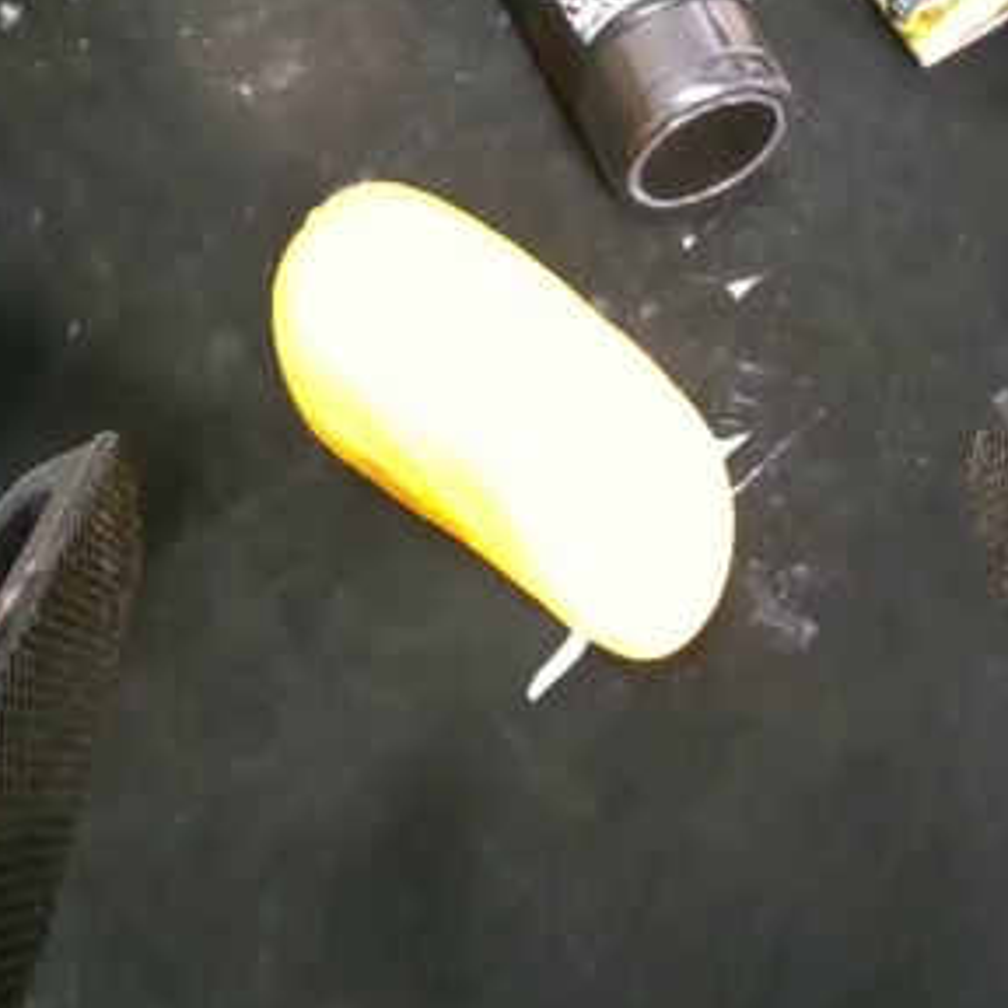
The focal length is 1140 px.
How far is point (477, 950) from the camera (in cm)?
24.2
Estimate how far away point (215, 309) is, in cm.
26.2
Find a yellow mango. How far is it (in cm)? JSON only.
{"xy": [470, 383], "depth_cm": 22.6}
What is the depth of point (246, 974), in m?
0.229
